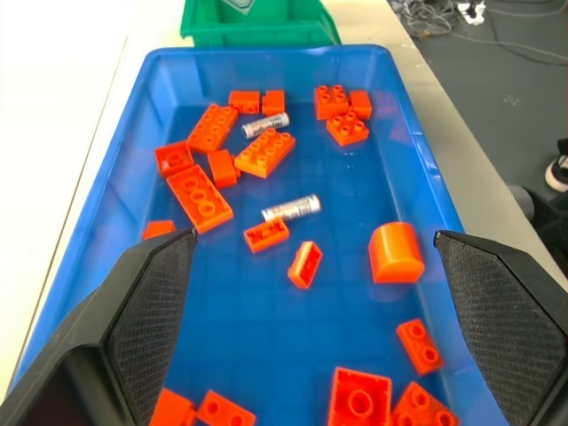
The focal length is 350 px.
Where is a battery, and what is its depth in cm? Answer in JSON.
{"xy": [304, 206], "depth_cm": 27.3}
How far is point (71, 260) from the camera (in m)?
0.194
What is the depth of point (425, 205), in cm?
23.7
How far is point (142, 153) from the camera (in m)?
0.280
